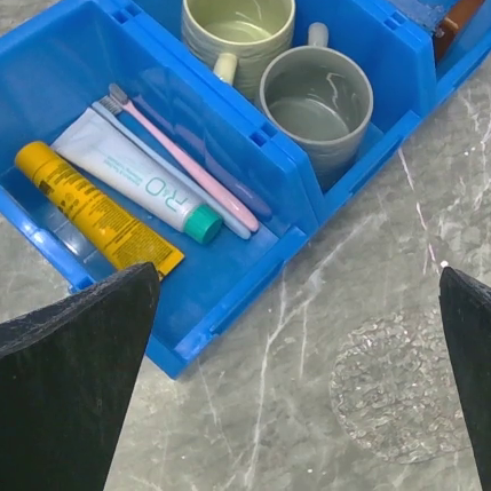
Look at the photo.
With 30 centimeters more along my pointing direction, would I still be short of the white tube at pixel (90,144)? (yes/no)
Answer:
No.
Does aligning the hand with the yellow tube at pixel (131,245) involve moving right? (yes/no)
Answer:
No.
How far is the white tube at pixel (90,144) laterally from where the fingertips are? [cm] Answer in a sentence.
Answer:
Laterally, the white tube at pixel (90,144) lies away from the gripper tips by 18.6 centimeters left.
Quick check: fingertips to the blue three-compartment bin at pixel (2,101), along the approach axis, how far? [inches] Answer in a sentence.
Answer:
The fingertips would draw even with the blue three-compartment bin at pixel (2,101) after a forward move of 8.0 inches.
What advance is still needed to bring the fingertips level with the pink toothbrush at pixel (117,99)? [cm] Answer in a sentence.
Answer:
Moving straight along its axis, the tool tip reaches the level of the pink toothbrush at pixel (117,99) after 27.7 centimeters.
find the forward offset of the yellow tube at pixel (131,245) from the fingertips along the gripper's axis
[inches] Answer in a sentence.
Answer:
The approach depth from the fingertips to the yellow tube at pixel (131,245) is about 5.8 inches.
